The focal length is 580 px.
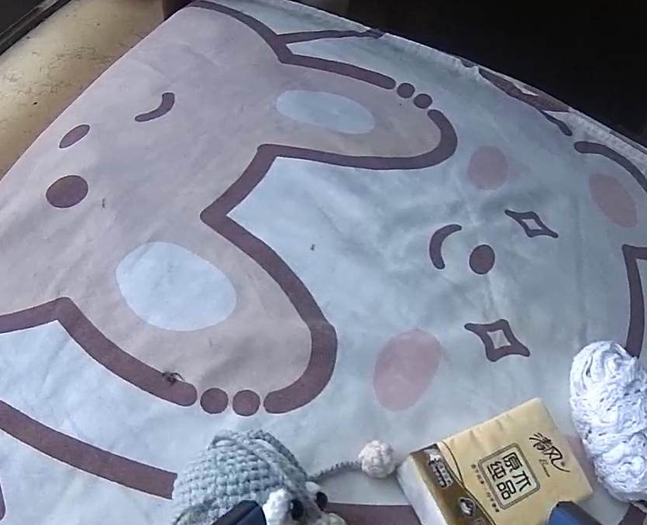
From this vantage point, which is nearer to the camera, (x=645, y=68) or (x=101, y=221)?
(x=101, y=221)

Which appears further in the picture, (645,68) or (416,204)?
(645,68)

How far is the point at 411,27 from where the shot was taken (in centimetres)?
76.0

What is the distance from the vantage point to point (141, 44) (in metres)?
0.417

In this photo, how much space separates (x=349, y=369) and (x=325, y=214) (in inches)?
3.84

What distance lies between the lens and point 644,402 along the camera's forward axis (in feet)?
0.794

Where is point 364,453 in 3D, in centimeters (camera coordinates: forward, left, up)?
(23.5, -1.7, -8.1)

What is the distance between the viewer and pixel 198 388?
0.817 feet

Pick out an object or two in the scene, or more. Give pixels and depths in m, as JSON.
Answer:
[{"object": "bear-print blanket", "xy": [225, 214], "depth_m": 0.313}, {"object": "yellow tissue pack", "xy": [500, 483], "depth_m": 0.217}, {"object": "white yarn ball", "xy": [619, 420], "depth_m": 0.239}, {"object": "grey crocheted mouse", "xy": [256, 486], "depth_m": 0.181}]

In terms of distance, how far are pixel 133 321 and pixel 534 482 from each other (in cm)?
19.7

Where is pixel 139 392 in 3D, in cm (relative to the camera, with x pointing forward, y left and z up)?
(24.3, 8.3, -5.4)

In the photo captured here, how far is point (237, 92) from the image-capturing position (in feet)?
1.244

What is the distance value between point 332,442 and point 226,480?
7.2 centimetres

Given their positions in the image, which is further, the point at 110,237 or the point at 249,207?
the point at 249,207

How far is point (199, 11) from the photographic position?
44.5 centimetres

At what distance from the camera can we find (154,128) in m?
0.348

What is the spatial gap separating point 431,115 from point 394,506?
276mm

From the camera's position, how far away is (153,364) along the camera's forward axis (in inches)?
9.95
